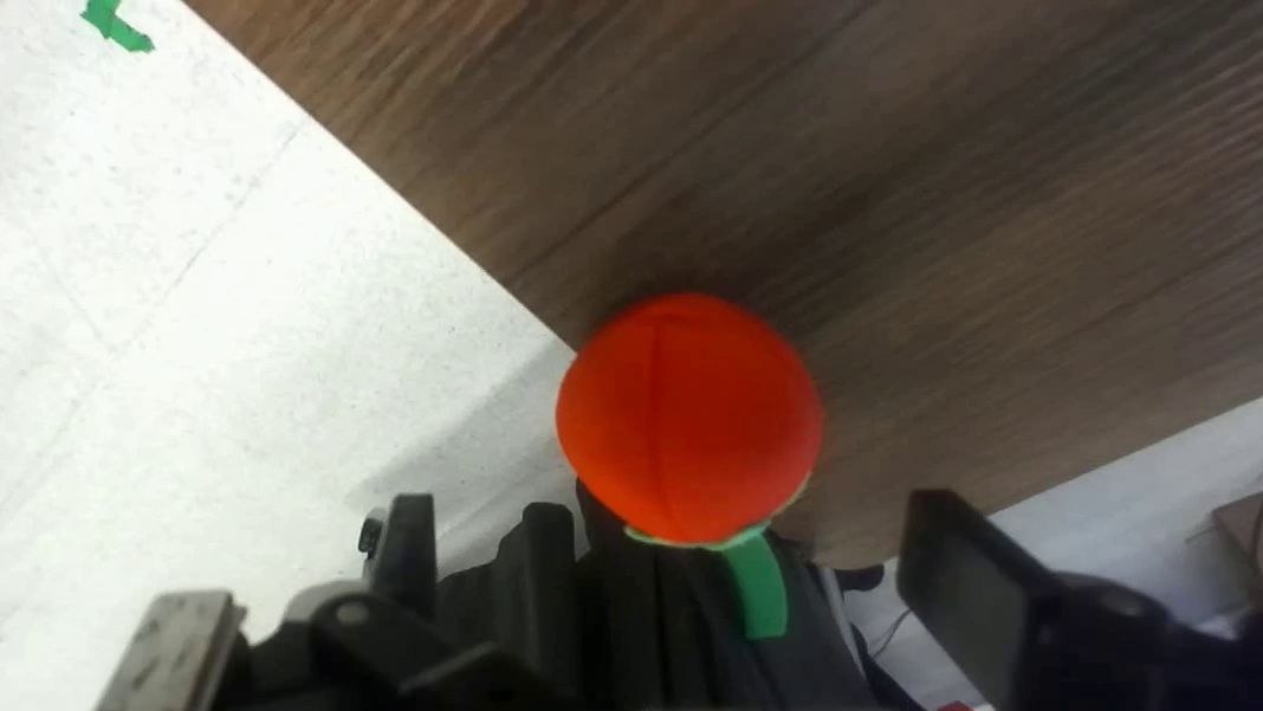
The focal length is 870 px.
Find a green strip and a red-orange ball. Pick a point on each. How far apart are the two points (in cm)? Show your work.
Green strip: pixel (111, 33), depth ≈ 83.9 cm
Red-orange ball: pixel (690, 412), depth ≈ 16.9 cm
Offset across the image ≈ 57.4 cm
Depth offset = 83.9 - 16.9 = 67.0 cm
Distance = √(offset across the image² + depth offset²) = √(57.4² + 67.0²) = 88.2 cm
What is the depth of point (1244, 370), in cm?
20.4
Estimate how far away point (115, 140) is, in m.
0.917
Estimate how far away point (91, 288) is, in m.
1.052
